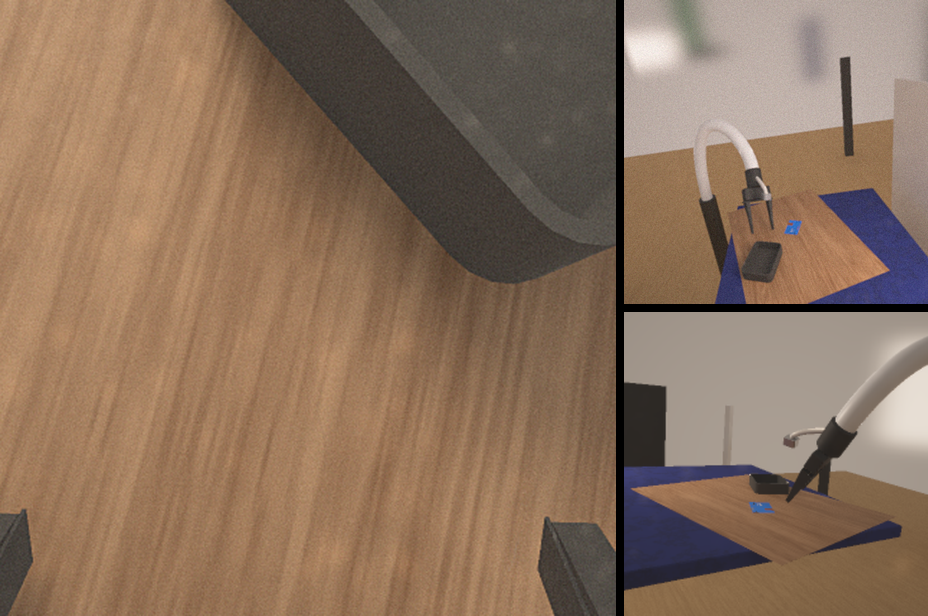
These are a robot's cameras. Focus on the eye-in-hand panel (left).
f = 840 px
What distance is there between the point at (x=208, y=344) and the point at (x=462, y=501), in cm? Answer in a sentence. The 3D distance between the point at (x=208, y=344) and the point at (x=462, y=501) comes to 5.8 centimeters.
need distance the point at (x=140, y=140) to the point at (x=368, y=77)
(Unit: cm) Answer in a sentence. In the real scene, the point at (x=140, y=140) and the point at (x=368, y=77) are separated by 4.5 centimeters, point to point.
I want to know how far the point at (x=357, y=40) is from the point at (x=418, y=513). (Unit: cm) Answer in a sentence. A straight line from the point at (x=357, y=40) to the point at (x=418, y=513) would be 8.8 centimeters long.
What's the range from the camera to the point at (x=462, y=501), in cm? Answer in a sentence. The estimated depth of the point at (x=462, y=501) from the camera is 16.5 centimeters.
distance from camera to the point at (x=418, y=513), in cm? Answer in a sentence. Measured from the camera, the point at (x=418, y=513) is 16.2 centimeters away.
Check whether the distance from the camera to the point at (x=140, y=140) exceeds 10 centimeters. Yep.
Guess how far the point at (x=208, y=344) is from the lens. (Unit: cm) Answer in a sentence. In this image, the depth of the point at (x=208, y=344) is roughly 15.8 centimeters.
